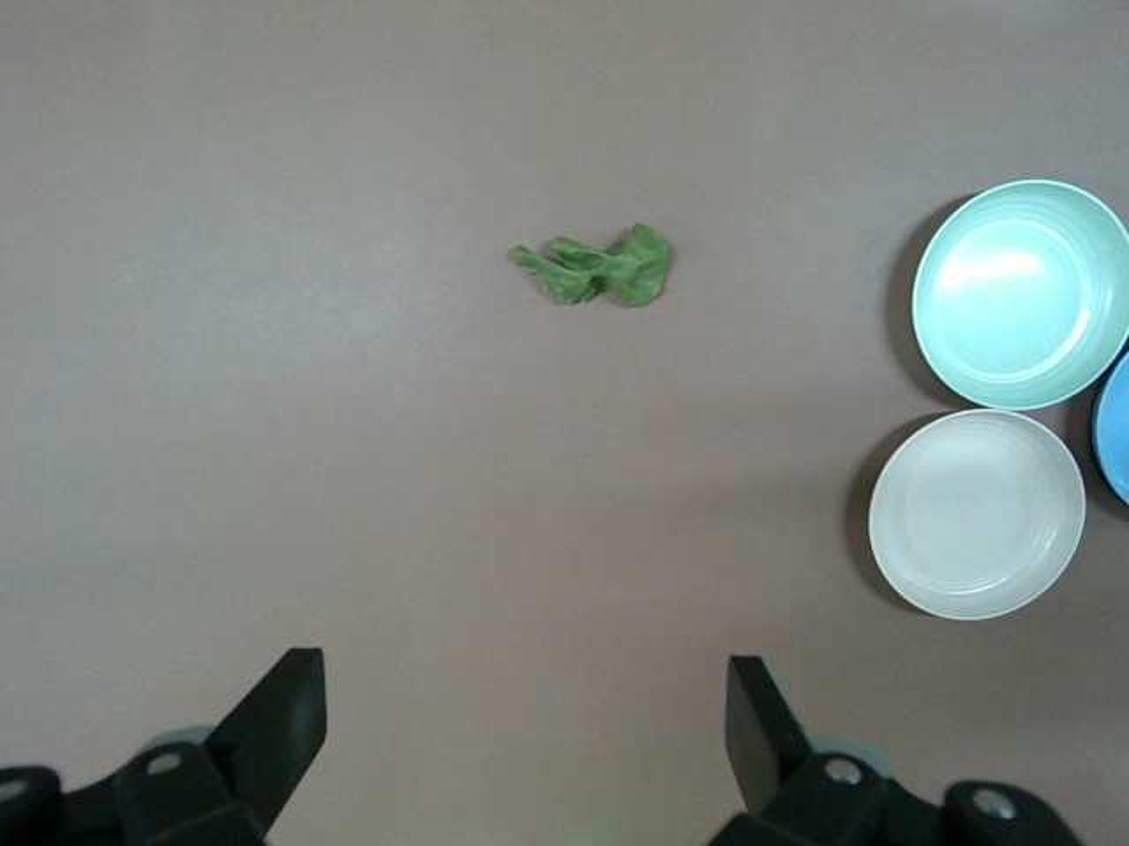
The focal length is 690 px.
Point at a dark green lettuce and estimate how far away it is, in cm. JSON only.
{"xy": [600, 270], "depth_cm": 58.0}
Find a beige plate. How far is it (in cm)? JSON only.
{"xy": [976, 515], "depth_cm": 63.6}
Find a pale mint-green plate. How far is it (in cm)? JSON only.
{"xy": [1020, 293], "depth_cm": 60.7}
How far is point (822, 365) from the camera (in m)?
0.62
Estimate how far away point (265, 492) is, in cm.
63.6
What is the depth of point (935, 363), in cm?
59.9
